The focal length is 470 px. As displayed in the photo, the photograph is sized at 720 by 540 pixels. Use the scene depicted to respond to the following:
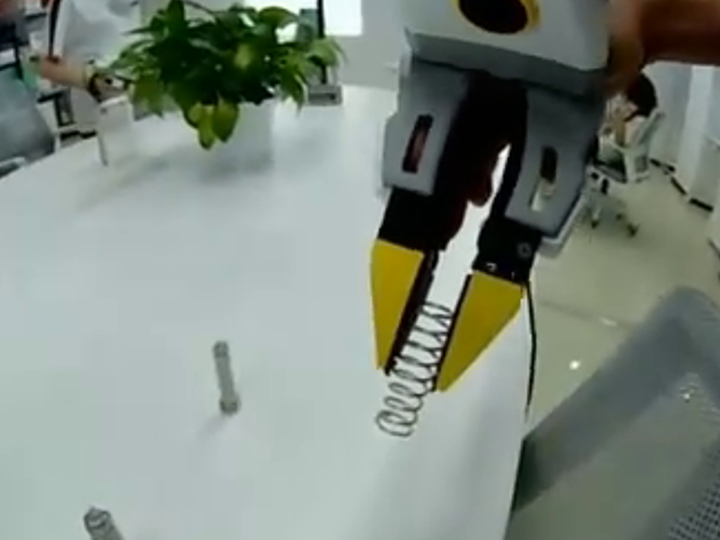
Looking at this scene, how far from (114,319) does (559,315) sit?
1.893 meters

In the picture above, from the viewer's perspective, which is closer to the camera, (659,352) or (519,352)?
(659,352)

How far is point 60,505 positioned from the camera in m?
0.236

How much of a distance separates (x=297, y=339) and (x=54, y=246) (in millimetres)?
421

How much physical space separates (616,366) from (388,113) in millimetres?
1199

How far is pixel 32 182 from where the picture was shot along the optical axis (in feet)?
2.829

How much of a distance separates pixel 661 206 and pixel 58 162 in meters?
4.199

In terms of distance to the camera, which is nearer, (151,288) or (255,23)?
(151,288)

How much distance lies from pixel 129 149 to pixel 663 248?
121.71 inches

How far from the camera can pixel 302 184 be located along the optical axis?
2.486 ft

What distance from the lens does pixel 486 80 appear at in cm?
17.6

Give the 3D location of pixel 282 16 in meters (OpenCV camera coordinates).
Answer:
(-0.110, -0.423, 0.688)

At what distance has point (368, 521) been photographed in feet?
0.844

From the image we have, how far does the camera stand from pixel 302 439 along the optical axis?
31.1cm

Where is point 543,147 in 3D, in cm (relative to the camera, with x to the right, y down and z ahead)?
(7.0, -4.9, 16.7)

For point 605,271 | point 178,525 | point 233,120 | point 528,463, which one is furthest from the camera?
point 605,271

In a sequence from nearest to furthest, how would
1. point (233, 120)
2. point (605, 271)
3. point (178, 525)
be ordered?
point (178, 525) → point (233, 120) → point (605, 271)

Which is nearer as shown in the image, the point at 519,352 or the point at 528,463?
the point at 528,463

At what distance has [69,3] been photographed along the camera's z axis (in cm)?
112.1

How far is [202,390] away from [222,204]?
39.8 centimetres

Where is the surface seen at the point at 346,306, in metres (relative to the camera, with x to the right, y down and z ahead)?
(-0.013, 0.036, 0.458)

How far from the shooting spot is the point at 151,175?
2.696 ft

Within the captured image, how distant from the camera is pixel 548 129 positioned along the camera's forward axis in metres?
0.166
